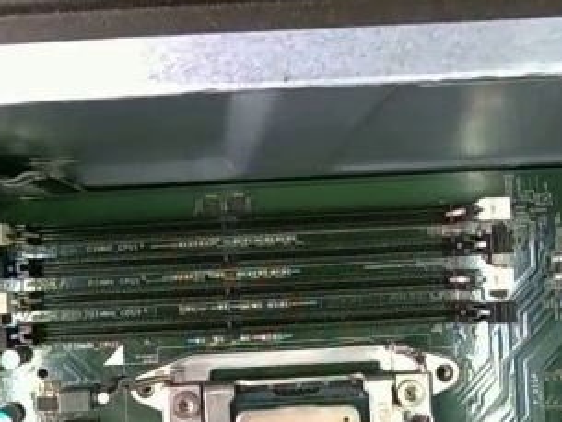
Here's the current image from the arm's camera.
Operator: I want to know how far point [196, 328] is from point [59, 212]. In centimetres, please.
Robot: about 5.6 centimetres
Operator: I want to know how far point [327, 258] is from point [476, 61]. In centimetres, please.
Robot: about 14.8 centimetres
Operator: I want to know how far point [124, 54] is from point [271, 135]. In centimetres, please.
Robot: about 9.0 centimetres
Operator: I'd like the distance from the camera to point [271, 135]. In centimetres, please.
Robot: about 17.1 centimetres
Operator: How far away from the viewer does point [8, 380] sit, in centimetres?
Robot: about 21.9 centimetres
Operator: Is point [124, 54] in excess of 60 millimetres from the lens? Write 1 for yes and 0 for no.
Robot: 1
